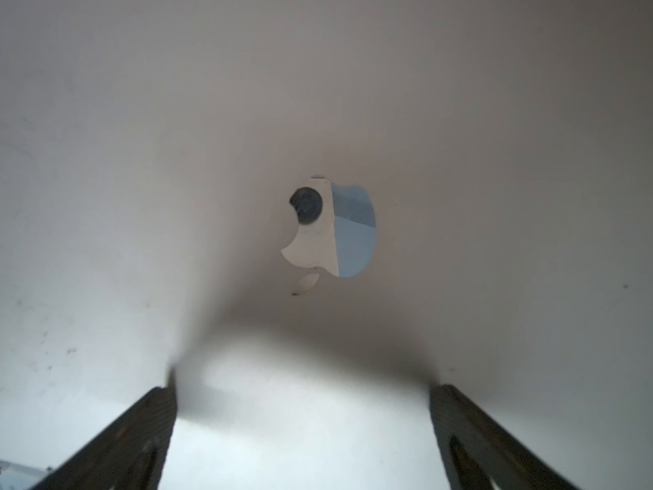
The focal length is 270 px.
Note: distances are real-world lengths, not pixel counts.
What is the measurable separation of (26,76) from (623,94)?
182 mm

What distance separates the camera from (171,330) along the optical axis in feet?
0.309

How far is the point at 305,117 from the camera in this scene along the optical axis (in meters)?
0.084

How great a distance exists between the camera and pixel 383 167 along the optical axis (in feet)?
0.293

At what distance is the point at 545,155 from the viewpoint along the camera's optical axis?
0.307 feet

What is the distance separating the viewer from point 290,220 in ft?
0.295

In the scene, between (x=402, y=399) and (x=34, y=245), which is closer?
(x=34, y=245)

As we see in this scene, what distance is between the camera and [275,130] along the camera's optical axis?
0.274 feet

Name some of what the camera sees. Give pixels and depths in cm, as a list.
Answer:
- apple logo (329, 229): 9.2 cm

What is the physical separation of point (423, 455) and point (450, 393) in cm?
4.2

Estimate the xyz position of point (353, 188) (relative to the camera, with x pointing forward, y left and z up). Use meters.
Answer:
(0.089, -0.008, 0.017)

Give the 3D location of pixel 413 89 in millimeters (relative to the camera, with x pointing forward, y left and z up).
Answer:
(86, -26, 44)

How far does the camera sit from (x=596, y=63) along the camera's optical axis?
9.1cm

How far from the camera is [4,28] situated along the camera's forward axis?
7.2 cm

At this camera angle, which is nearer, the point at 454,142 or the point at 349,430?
the point at 454,142

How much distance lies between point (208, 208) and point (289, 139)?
0.033 meters

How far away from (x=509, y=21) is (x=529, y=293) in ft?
0.269
